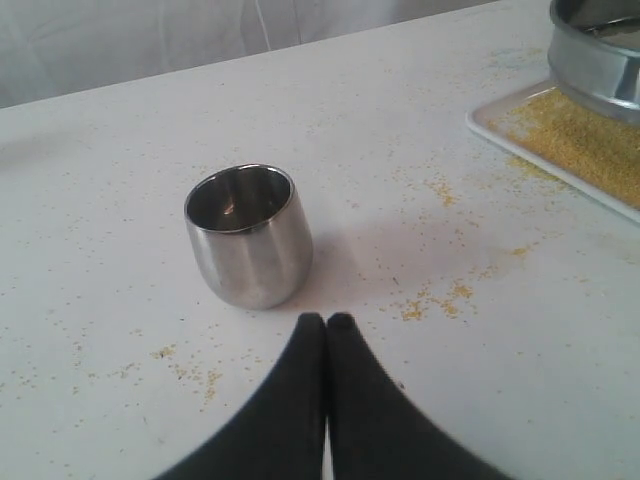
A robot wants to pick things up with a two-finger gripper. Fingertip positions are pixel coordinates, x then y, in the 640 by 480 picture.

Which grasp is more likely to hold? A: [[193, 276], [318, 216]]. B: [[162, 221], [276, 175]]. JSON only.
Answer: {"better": "A", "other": "slips"}

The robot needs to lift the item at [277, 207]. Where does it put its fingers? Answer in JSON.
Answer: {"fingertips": [[178, 255], [319, 213]]}

